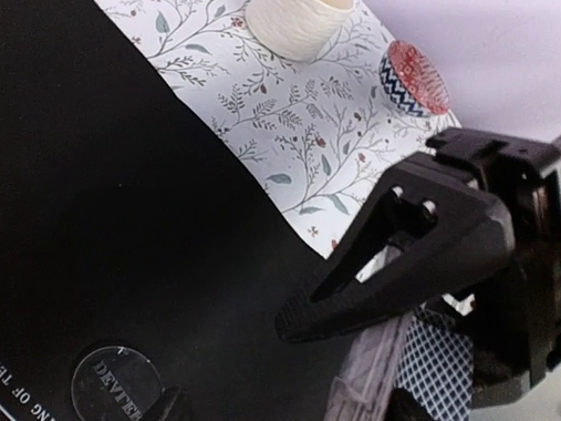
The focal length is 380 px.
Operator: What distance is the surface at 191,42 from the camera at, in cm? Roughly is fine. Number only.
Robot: 34
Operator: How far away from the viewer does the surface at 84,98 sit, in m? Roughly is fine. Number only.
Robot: 0.26
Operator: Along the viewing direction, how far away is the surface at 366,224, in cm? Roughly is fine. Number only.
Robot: 14
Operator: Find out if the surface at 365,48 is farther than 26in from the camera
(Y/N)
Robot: N
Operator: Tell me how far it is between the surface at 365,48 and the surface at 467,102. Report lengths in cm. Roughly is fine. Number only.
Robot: 24
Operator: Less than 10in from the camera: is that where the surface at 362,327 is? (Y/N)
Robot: Y
